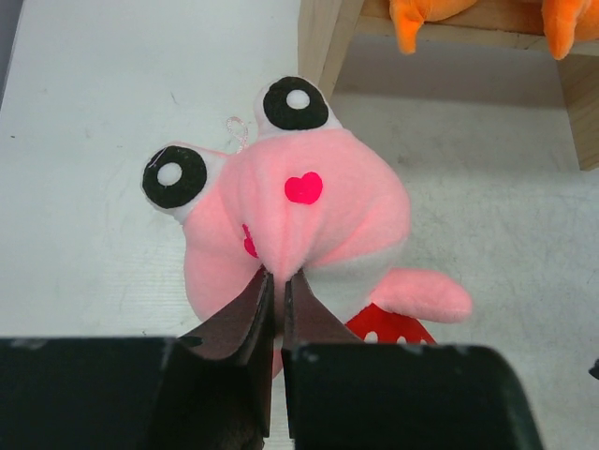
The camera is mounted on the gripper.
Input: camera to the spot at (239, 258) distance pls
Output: Approx. 5.8 in
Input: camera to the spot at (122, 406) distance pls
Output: Approx. 1.2 in
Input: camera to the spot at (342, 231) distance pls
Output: Approx. 5.6 in
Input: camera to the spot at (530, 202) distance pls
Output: Approx. 18.5 in
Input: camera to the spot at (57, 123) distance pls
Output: Approx. 16.7 in
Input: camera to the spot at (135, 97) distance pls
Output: Approx. 17.5 in
